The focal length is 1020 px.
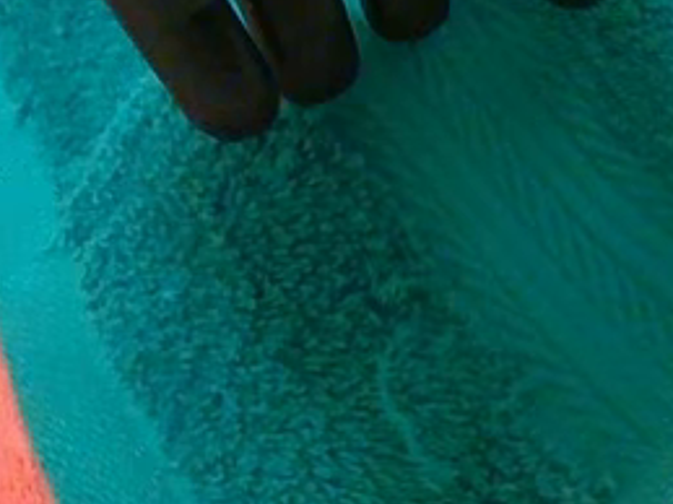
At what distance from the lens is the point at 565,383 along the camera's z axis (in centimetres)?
14.5

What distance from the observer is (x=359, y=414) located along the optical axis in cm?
15.5

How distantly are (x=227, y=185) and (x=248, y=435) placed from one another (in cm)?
4.4

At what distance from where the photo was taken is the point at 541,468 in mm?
141

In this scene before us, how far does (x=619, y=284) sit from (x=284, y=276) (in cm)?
5.4

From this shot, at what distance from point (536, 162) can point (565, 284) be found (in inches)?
0.85

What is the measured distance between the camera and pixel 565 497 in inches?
5.41

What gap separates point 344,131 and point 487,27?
1.19 inches

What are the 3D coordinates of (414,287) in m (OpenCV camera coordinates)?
(0.012, 0.005, 0.160)

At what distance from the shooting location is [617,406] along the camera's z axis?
0.459ft

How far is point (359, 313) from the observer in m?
0.162

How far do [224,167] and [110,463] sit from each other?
0.170 feet

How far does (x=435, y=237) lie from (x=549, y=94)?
1.19 inches

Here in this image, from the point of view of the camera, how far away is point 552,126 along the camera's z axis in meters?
0.162

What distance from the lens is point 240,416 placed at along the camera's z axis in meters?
0.163

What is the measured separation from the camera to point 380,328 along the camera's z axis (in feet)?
0.523

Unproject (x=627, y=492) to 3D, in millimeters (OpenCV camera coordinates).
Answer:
(39, 33, 134)

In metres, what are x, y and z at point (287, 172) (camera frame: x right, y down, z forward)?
(-0.008, -0.013, 0.176)
